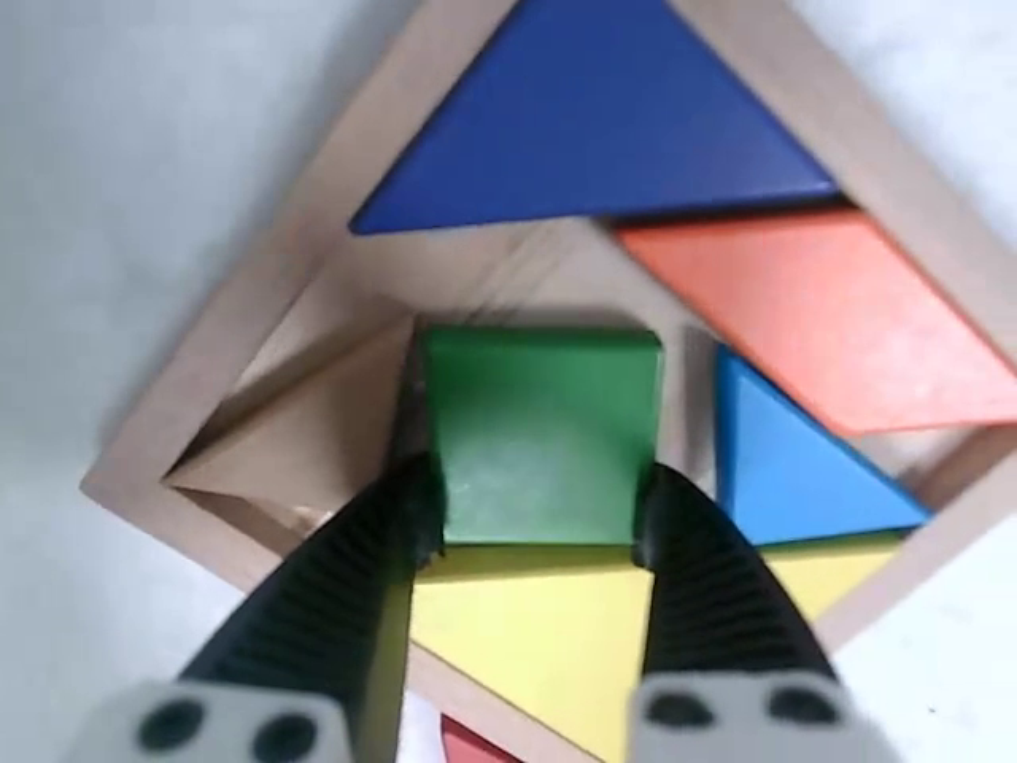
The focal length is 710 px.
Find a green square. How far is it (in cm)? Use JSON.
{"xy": [541, 414], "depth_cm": 13.0}
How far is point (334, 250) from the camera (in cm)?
11.8
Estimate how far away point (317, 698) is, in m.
0.078
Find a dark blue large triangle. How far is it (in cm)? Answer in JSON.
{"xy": [596, 118], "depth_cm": 10.6}
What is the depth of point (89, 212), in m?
0.123
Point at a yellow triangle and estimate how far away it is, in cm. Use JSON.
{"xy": [525, 612], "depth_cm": 15.3}
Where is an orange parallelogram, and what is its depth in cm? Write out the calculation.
Pixel: (811, 310)
Edge pixels: (770, 377), (892, 244)
Apparent size = sqrt((892 - 770)**2 + (377 - 244)**2) = 180 px
Actual size ~ 2.9 cm
Depth = focal length * actual size / apparent size = 710 * 2.9 / 180 = 11.4 cm
